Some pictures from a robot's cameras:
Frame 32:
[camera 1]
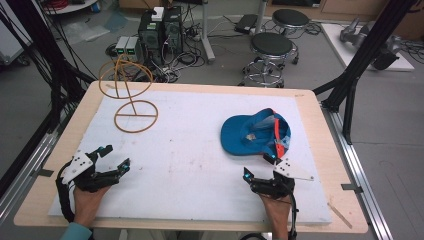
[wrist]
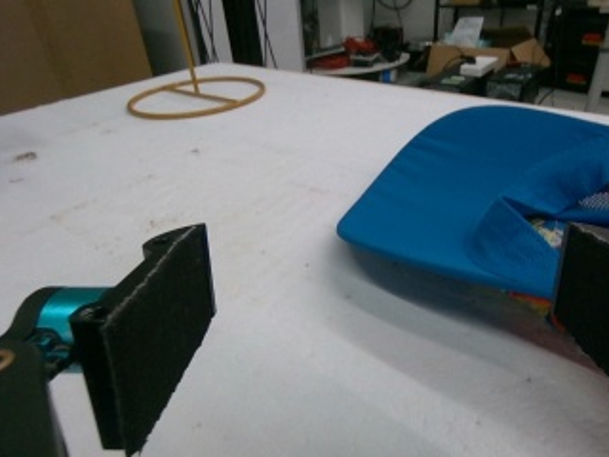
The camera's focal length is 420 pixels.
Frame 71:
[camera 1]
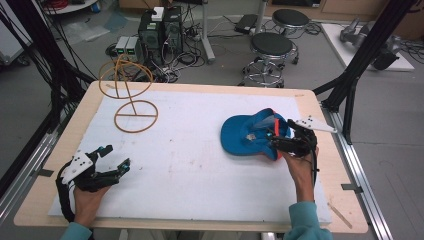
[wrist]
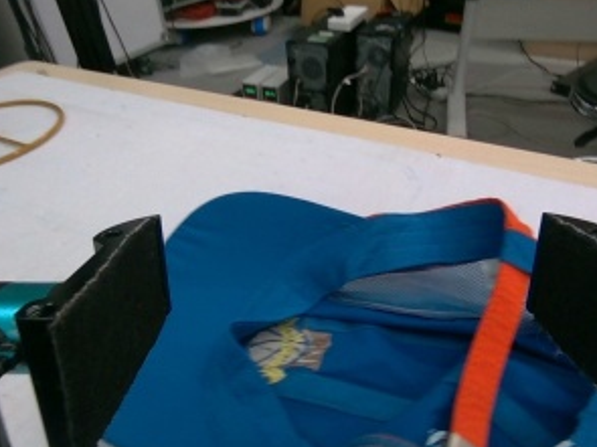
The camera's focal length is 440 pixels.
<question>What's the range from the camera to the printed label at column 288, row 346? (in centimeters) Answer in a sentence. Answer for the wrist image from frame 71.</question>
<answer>I'd estimate 23.3 centimetres.</answer>
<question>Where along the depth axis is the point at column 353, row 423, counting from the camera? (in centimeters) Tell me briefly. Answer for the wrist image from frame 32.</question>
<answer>Roughly 13.6 centimetres from the viewpoint.</answer>
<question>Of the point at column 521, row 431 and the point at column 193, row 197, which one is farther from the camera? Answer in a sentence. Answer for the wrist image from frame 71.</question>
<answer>My answer is the point at column 193, row 197.</answer>
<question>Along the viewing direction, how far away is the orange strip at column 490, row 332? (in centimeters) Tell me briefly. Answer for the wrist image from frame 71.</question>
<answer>Close to 18.5 centimetres.</answer>
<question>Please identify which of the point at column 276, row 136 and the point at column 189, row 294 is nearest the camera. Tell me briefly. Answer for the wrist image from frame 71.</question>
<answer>Should be the point at column 189, row 294.</answer>
